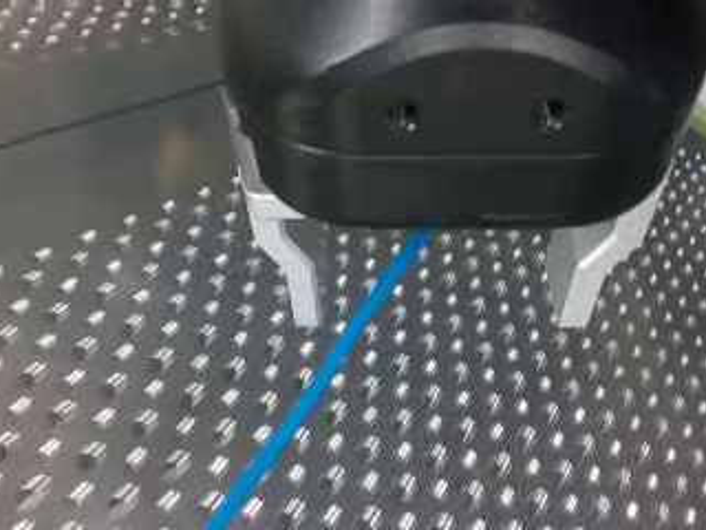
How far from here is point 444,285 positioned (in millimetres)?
335

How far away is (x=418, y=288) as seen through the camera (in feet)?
1.081

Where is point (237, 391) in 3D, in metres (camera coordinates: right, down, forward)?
(-0.046, 0.050, 0.266)

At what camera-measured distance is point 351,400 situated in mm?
276

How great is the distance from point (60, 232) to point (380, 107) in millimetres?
255

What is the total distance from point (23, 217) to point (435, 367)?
0.191 m

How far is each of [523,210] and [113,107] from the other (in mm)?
320

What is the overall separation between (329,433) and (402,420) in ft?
0.106

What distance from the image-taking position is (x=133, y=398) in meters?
0.254

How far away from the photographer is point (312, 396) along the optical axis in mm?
272

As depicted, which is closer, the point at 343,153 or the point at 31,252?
the point at 343,153

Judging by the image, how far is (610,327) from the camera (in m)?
0.345

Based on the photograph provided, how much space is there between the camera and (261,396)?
26.7cm

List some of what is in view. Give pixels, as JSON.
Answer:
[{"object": "blue cable", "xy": [338, 361]}]

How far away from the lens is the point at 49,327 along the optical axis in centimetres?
26.6

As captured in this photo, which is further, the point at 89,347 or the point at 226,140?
the point at 226,140

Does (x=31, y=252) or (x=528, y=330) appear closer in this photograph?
(x=31, y=252)

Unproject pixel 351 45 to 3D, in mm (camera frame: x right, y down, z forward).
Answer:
(0, -24, 75)
